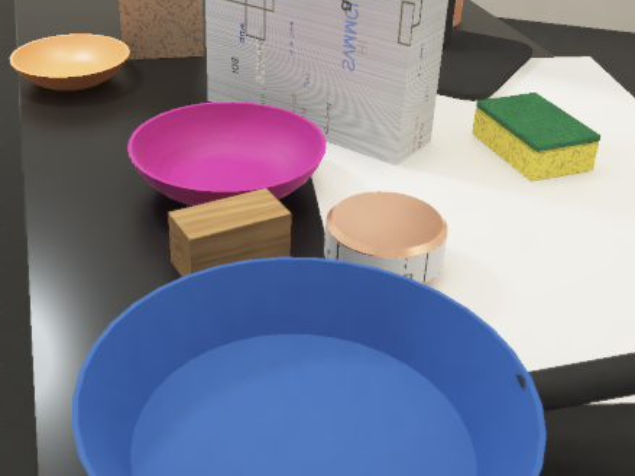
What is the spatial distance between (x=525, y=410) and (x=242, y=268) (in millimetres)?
189

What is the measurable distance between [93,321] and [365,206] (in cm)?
21.0

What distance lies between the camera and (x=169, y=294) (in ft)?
1.707

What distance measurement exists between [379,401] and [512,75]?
0.534 m

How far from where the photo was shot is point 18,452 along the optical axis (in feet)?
4.434

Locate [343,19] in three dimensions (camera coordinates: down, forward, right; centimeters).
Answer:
(-18.2, 72.3, 2.1)

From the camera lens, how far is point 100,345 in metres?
0.473

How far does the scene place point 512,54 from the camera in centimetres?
96.3

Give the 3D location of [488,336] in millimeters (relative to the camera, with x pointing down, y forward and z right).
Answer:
(55, 501, 95)

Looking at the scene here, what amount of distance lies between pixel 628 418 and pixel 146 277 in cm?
31.8

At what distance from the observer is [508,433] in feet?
1.512

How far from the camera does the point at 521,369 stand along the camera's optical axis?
0.475 m

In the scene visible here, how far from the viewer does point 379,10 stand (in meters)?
0.699

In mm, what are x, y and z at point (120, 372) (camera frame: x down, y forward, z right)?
(76, 482, -111)

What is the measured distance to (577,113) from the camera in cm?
86.1

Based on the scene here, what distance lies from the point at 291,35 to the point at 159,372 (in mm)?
369

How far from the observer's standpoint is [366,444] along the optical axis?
18.81 inches
